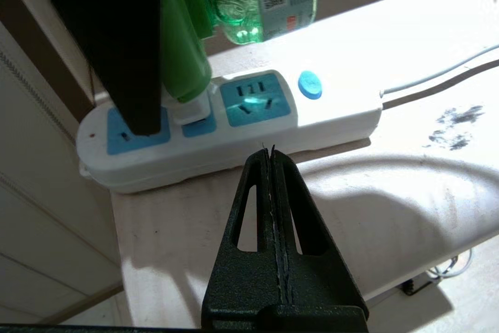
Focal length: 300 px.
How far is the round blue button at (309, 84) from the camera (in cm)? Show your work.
Actual size ≈ 1.5 cm
Edges: (298, 84), (321, 84)
Size in pixels = 321 - 298 = 23 px
Depth = focal length * actual size / size in pixels = 300 * 1.5 / 23 = 19.6 cm
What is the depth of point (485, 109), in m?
0.24
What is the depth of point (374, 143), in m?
0.24
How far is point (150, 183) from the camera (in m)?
0.21
